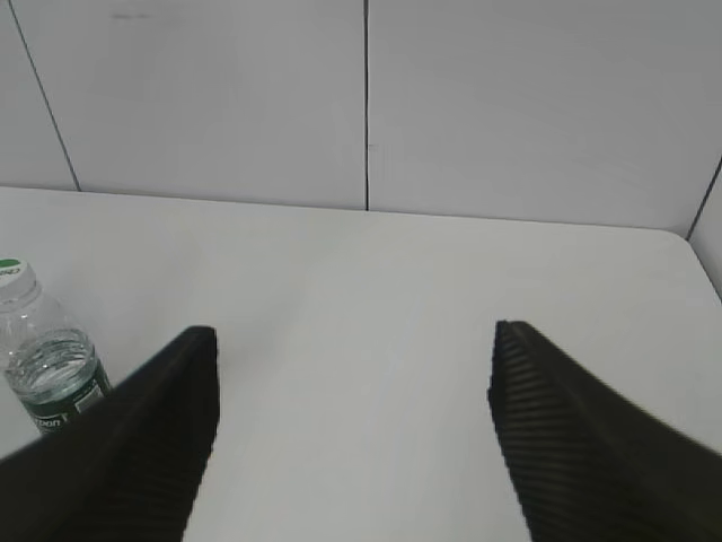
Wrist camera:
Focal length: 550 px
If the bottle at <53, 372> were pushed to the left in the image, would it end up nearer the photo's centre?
no

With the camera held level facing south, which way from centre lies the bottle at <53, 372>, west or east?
east

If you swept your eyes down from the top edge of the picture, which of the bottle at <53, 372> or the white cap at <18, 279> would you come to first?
the white cap

